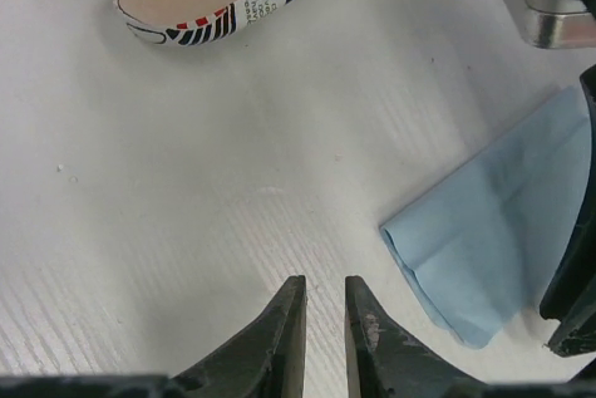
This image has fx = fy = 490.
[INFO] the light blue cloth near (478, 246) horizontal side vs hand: right
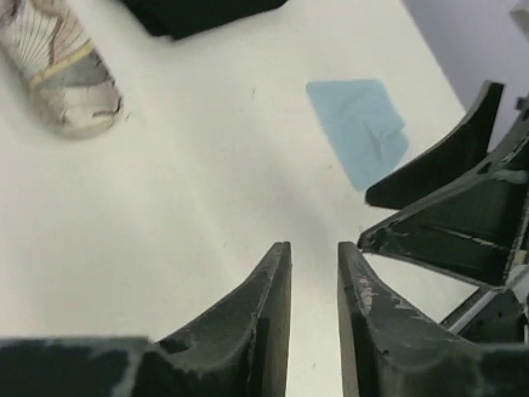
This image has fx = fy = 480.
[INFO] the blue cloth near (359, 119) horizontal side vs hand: right
